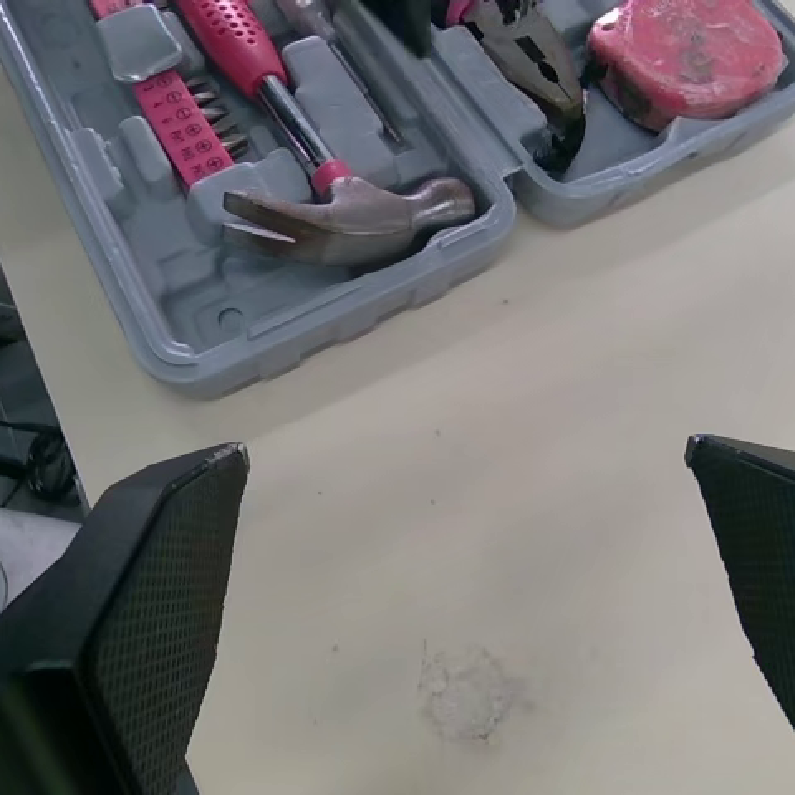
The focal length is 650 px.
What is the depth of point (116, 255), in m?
0.188
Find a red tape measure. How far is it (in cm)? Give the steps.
Pixel: (686, 40)
Edges: (592, 65), (785, 65)
Size in the image = 785 − 592 = 193 px
Actual size ≈ 6.3 cm
Distance from the camera = focal length × actual size / size in the image = 650 × 6.3 / 193 = 21.2 cm
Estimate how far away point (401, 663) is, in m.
0.167
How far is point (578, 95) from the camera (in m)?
0.217
